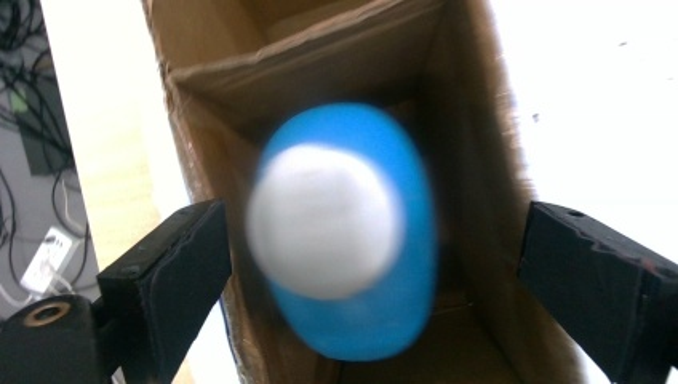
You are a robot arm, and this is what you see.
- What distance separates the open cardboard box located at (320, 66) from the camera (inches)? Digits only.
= 5.2
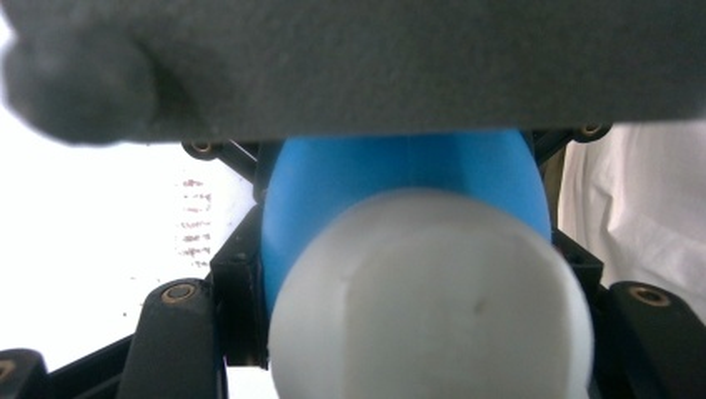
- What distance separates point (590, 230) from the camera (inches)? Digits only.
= 13.1
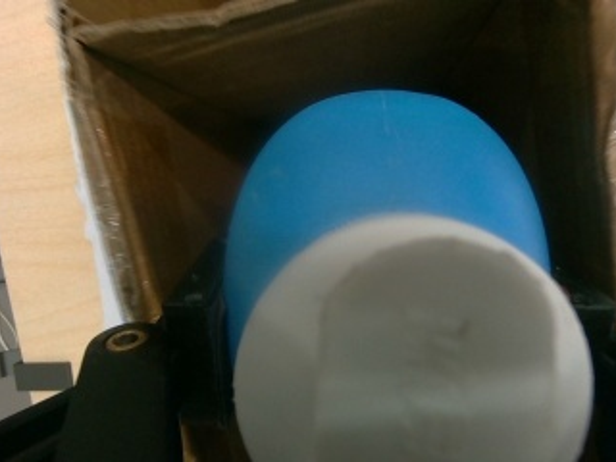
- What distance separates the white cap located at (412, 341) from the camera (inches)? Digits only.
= 2.1
